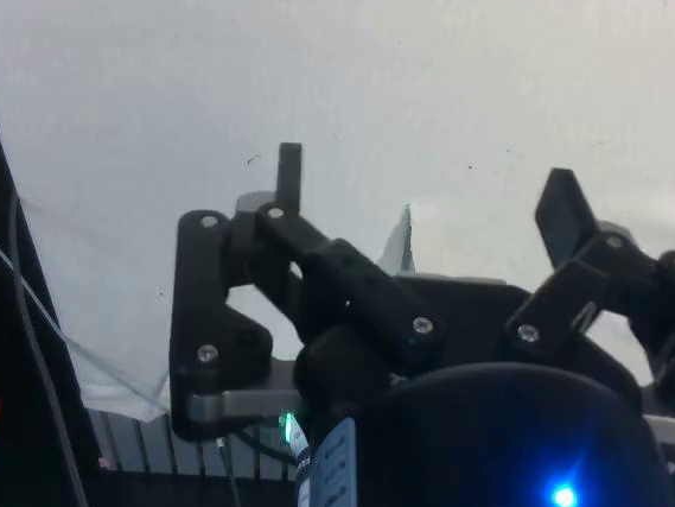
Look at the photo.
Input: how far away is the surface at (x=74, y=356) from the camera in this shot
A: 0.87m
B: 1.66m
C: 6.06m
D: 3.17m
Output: A
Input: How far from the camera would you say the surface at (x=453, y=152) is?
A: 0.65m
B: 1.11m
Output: A
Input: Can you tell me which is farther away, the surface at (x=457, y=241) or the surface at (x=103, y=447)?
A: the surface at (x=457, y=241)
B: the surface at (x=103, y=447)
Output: B
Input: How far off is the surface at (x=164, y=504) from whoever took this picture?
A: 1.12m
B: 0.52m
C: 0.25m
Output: A
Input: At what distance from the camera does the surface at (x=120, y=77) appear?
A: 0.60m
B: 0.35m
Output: A
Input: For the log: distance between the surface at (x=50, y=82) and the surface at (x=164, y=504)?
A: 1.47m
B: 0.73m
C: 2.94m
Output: B
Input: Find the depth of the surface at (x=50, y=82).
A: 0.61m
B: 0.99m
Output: A
